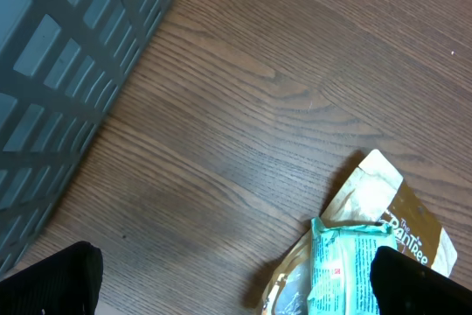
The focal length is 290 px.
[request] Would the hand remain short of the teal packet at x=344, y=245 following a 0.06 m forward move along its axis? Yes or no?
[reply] Yes
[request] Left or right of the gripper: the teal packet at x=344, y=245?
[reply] right
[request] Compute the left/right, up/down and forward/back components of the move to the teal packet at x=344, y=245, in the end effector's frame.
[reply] Right 0.098 m, down 0.107 m and forward 0.120 m
